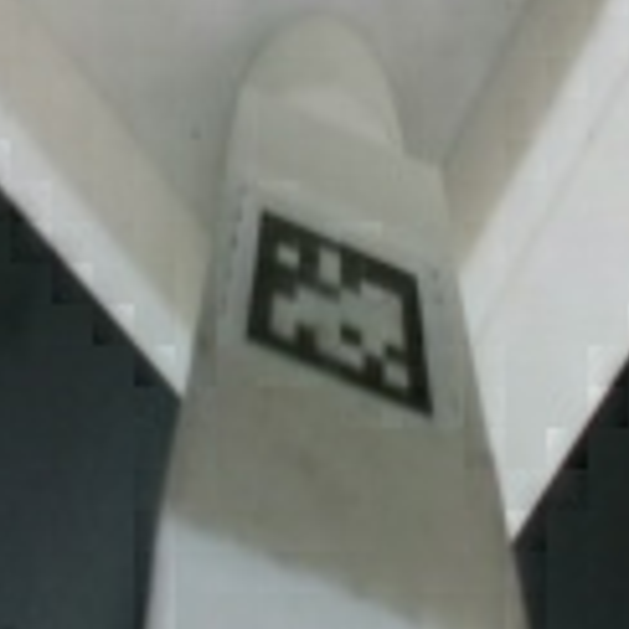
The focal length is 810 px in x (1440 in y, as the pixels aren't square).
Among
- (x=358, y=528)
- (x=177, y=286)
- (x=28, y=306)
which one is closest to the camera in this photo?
(x=358, y=528)

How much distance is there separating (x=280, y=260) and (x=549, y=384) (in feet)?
0.20

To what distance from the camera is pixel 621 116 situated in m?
0.13

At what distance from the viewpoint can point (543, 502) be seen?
6.98 inches

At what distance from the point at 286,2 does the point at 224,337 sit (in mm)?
74

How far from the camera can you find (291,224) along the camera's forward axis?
0.331 feet

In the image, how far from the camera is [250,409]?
76 mm

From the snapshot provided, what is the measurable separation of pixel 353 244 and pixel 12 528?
0.356 feet

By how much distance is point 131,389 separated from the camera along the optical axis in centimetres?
17.0

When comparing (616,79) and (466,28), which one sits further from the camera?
(466,28)

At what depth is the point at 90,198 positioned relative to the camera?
5.26 inches

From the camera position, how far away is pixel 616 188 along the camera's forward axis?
0.13m

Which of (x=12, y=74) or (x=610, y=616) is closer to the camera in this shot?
(x=12, y=74)

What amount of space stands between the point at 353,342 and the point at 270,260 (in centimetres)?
1.2

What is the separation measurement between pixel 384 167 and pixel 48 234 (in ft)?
0.18

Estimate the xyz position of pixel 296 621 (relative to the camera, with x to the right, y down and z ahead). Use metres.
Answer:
(-0.001, 0.014, 0.067)

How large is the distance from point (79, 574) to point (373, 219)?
0.10 metres

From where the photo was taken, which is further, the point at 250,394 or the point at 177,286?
the point at 177,286

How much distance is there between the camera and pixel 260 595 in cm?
6.7

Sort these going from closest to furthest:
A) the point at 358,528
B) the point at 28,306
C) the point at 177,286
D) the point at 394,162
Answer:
the point at 358,528
the point at 394,162
the point at 177,286
the point at 28,306

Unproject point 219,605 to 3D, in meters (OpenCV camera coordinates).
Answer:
(-0.008, 0.013, 0.067)

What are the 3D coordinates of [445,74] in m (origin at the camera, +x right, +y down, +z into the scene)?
(0.025, -0.025, 0.152)

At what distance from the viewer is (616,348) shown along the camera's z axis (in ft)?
0.45
